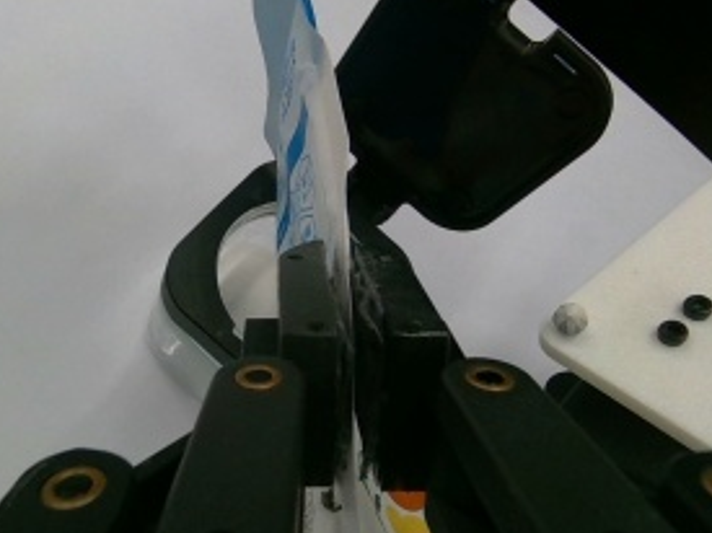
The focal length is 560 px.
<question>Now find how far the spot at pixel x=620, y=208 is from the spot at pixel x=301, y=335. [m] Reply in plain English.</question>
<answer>My estimate is 0.367 m.</answer>
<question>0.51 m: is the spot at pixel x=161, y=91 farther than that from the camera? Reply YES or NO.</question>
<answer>NO</answer>
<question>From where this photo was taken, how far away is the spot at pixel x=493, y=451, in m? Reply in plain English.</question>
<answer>The depth is 0.062 m.</answer>
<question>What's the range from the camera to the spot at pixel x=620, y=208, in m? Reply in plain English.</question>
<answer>The depth is 0.397 m.</answer>
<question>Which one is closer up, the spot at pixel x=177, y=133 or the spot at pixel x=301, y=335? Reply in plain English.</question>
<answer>I'd say the spot at pixel x=301, y=335.</answer>
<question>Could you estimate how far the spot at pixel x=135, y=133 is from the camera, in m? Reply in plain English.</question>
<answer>That's 0.271 m.</answer>
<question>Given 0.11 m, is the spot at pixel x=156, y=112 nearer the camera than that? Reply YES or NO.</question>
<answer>NO</answer>
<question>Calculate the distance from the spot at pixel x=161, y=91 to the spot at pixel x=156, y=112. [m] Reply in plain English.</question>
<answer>The distance is about 0.014 m.</answer>
